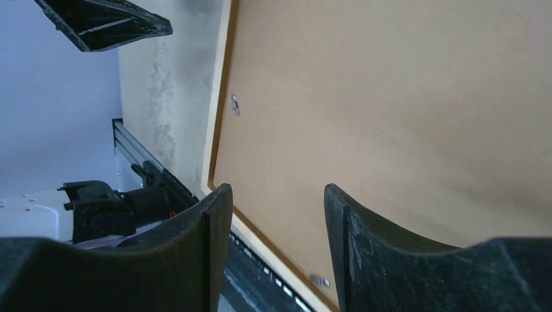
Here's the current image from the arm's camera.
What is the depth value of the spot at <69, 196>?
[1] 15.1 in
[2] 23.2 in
[1]
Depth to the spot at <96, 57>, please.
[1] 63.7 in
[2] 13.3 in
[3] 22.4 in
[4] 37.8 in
[3]
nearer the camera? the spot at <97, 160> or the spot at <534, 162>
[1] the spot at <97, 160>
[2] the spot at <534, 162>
[2]
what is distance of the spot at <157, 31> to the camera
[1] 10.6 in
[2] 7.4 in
[1]
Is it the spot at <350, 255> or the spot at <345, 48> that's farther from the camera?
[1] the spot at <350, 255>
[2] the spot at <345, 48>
[2]
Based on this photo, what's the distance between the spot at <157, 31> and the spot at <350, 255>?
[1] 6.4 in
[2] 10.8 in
[2]
